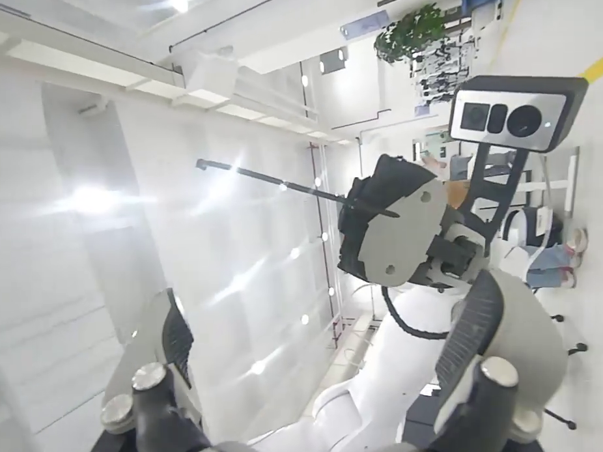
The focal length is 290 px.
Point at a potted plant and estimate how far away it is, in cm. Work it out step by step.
Location: (406, 37)
Endpoints: (401, 19), (420, 51)
Apparent size = √((420 − 401)² + (51 − 19)²) = 37 px
True size ≈ 55.6 cm
Distance = focal length × true size ÷ apparent size = 290 × 55.6 ÷ 37 = 435.8 cm
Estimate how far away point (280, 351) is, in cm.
627.3
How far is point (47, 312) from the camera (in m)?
3.565
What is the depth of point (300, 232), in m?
7.012
